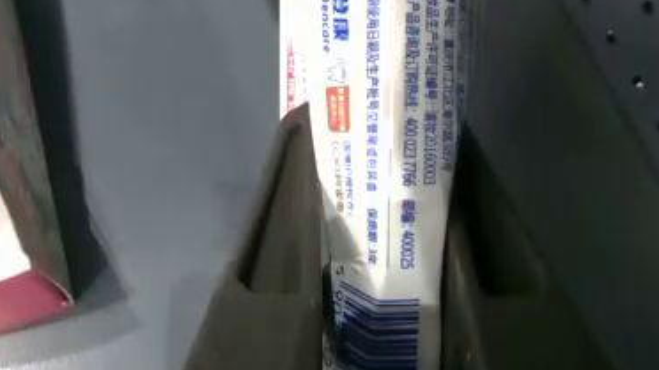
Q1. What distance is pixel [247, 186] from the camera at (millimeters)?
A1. 221 mm

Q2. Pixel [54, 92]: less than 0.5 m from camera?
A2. Yes

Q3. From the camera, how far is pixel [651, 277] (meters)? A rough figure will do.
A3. 0.26 m

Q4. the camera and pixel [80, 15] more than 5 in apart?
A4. Yes

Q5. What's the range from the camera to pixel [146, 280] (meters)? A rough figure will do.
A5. 0.20 m

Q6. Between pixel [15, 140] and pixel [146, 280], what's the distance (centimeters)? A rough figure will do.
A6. 6 cm

